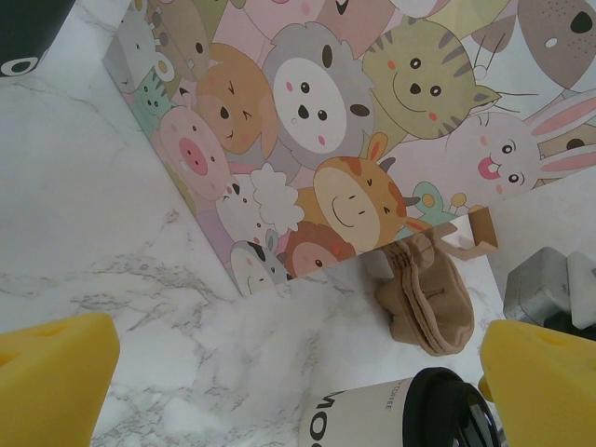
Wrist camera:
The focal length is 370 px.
Horizontally in the image, which side of the gripper is the cup on? -> right
Toward which side edge of the image should the bag located at column 354, row 122 be moved to line up with the gripper? -> left
With the bag located at column 354, row 122 as the reference, is the cup down or up on screen? -> down
